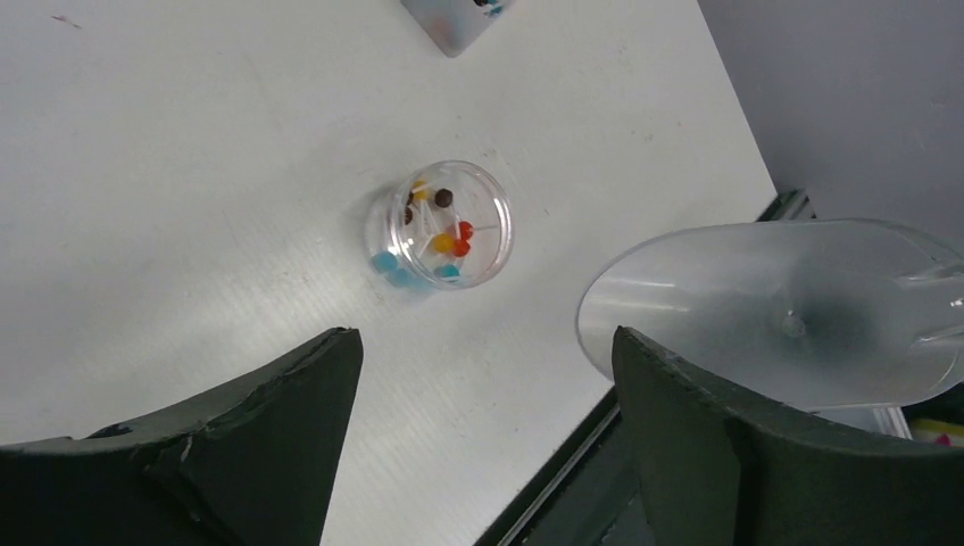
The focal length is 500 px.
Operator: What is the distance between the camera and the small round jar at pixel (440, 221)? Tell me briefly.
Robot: Looks like 0.361 m.
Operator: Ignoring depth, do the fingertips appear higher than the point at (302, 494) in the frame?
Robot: Yes.
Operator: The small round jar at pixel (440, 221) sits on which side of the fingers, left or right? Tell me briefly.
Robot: Confirmed: left.
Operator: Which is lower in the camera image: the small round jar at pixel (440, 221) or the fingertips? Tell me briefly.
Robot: The fingertips are lower in the camera image.
